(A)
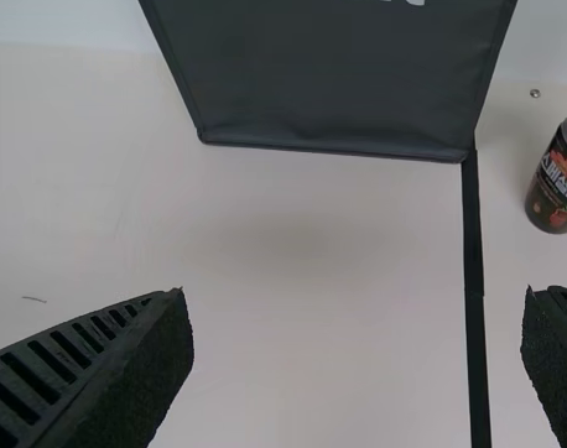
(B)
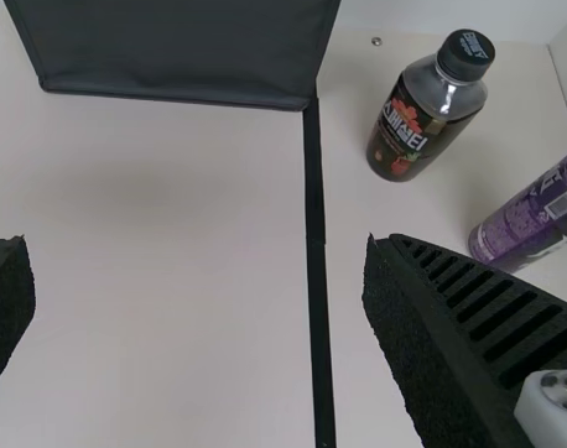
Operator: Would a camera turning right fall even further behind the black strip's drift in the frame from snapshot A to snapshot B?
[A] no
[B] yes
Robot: [B] yes
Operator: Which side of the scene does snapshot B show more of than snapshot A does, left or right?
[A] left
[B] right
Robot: [B] right
